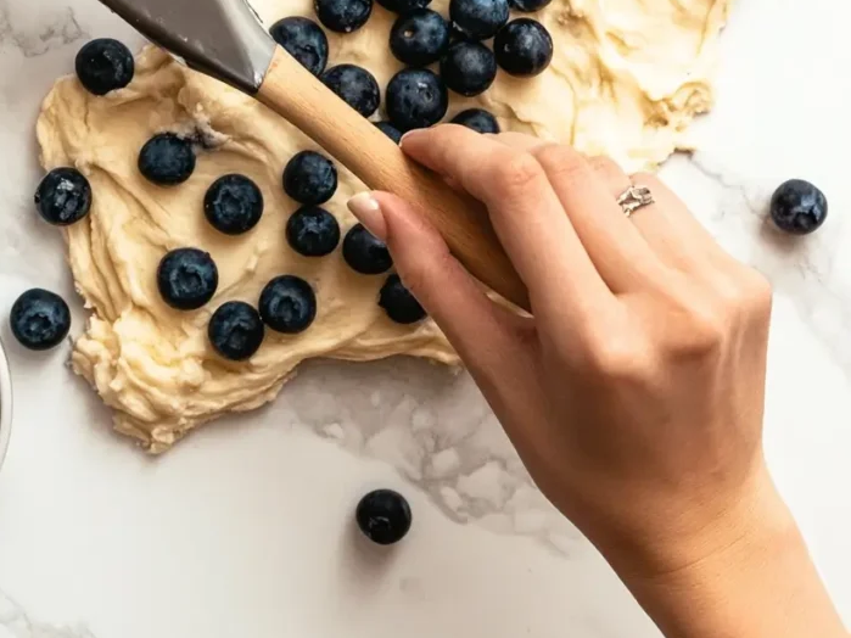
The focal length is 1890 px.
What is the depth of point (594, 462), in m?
0.46
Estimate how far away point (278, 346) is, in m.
0.56
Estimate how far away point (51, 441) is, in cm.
56.6
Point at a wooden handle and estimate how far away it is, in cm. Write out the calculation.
Location: (388, 169)
Endpoints: (269, 67), (528, 302)
Apparent size = sqrt((528 - 269)**2 + (302 - 67)**2) = 350 px
Actual size ~ 9.2 cm
Depth = focal length * actual size / apparent size = 1890 * 9.2 / 350 = 49.7 cm
